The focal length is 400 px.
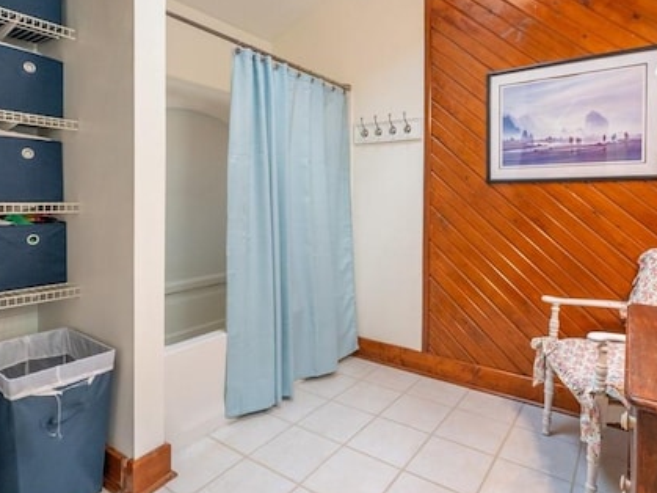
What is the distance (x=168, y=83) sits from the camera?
2.53m

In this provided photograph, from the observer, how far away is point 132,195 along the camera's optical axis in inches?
59.5

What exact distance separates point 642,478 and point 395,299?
208cm

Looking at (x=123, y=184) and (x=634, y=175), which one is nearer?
(x=123, y=184)

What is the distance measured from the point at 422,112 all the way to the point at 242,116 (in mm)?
1167

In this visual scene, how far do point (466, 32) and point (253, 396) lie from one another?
7.89 feet

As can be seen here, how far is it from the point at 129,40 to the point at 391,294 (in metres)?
2.08

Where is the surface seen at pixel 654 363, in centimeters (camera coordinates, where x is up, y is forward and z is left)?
(-24, 83, -67)

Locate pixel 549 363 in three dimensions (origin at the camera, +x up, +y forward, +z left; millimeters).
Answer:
(-520, 1830, -1003)

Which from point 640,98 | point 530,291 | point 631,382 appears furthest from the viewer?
point 530,291

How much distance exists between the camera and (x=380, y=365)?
2.84 metres

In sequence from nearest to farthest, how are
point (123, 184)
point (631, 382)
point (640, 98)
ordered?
point (631, 382)
point (123, 184)
point (640, 98)

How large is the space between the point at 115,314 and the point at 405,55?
2.22 meters

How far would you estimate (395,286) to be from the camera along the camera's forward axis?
2765 mm

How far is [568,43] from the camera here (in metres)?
2.01

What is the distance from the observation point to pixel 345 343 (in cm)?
285

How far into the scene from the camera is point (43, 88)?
1.59 metres

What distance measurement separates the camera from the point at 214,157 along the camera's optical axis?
3318mm

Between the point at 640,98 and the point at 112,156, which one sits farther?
the point at 640,98

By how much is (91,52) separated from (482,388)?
2620 millimetres

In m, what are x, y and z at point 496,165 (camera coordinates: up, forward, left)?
(0.48, 2.29, -0.99)

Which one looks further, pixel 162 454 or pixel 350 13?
pixel 350 13

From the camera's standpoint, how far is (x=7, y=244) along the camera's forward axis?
1511mm
